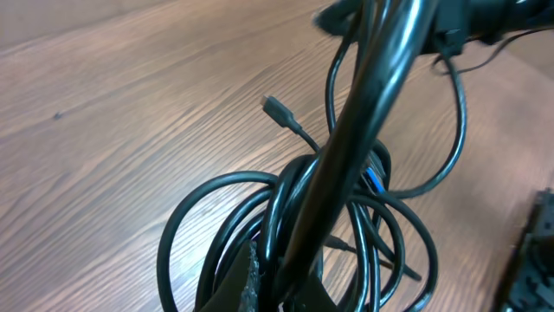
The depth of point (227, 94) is 464 millimetres.
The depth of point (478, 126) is 549 millimetres.
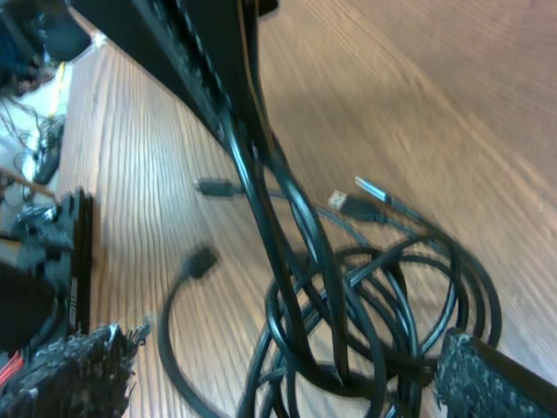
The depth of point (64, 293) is 321 millimetres.
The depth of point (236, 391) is 250 millimetres.
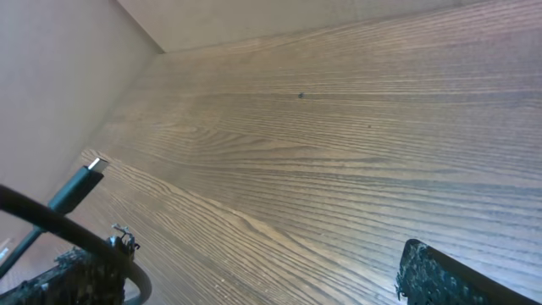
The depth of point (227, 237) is 369 millimetres.
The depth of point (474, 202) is 248 millimetres.
